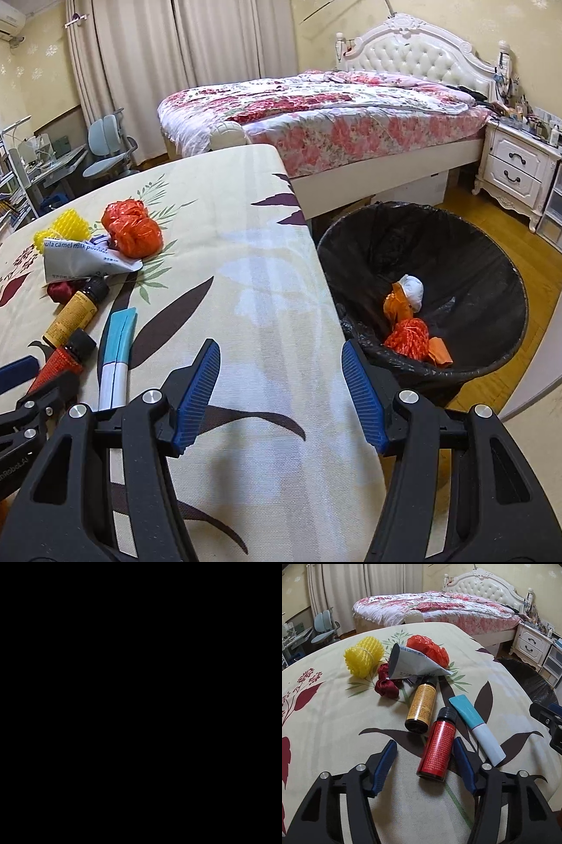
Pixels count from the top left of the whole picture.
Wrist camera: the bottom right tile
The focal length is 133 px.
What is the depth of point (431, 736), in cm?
11.7
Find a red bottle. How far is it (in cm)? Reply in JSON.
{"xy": [437, 747], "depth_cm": 10.6}
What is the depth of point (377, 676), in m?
0.194
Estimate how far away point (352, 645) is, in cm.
28.9
